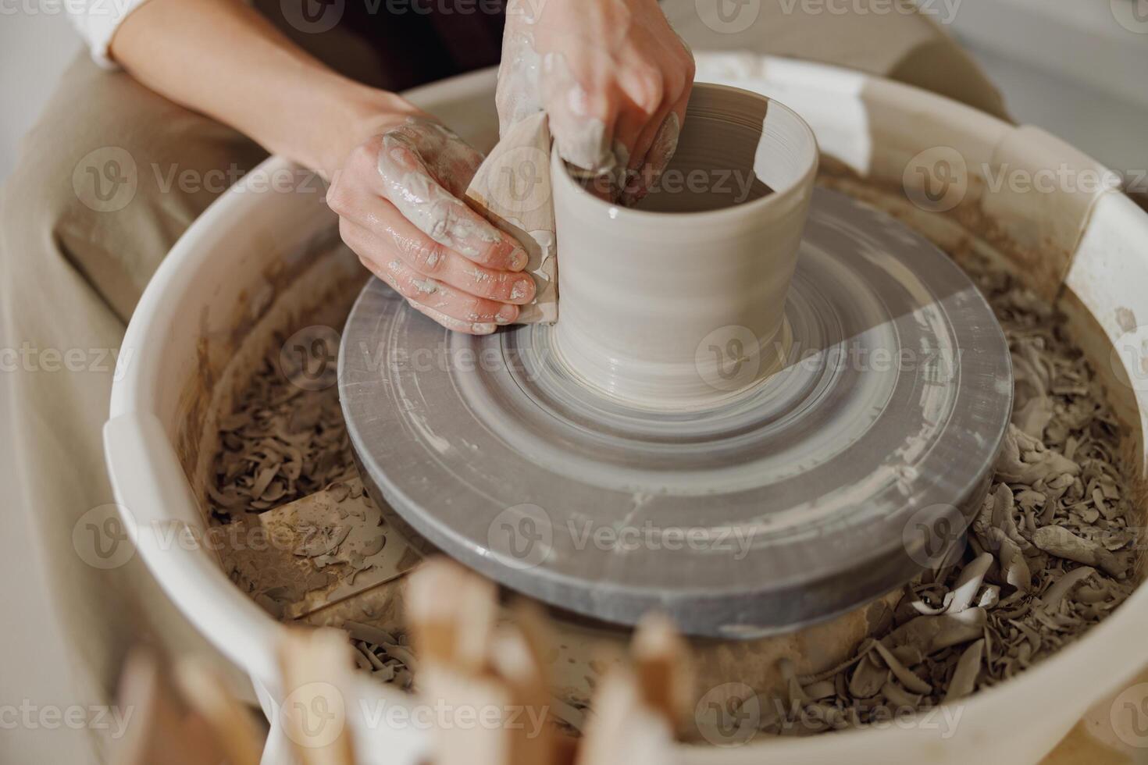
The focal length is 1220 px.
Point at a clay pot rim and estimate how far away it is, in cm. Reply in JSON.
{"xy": [701, 214], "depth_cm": 48.6}
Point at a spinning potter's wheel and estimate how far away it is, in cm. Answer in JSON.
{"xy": [715, 469], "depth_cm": 52.5}
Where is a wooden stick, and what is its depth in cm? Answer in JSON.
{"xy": [662, 669], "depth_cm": 40.6}
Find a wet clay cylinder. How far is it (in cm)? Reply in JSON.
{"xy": [689, 258], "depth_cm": 49.9}
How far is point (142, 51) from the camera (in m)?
0.700
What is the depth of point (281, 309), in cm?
70.7
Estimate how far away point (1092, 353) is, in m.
0.663
